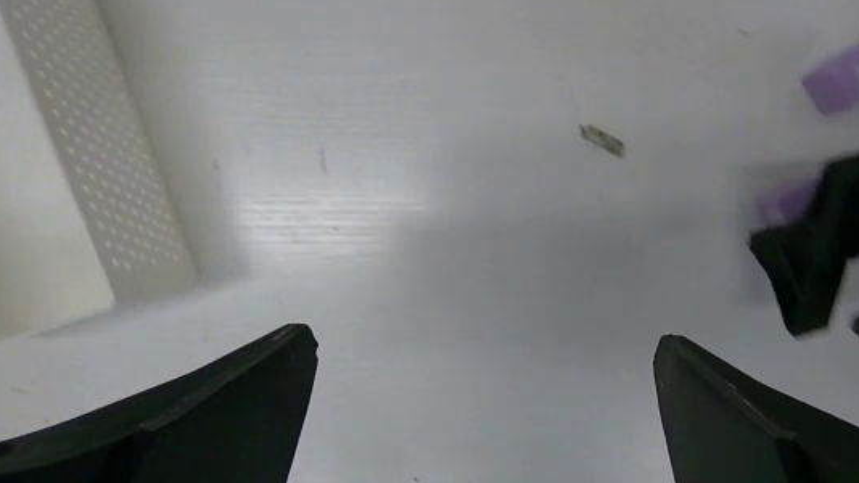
If the left half of the photo were blacked out, could you still see the blocks?
=> Yes.
Someone directly behind the camera, looking where it looks, wants to face the blocks. Should they turn right or left?
=> Right.
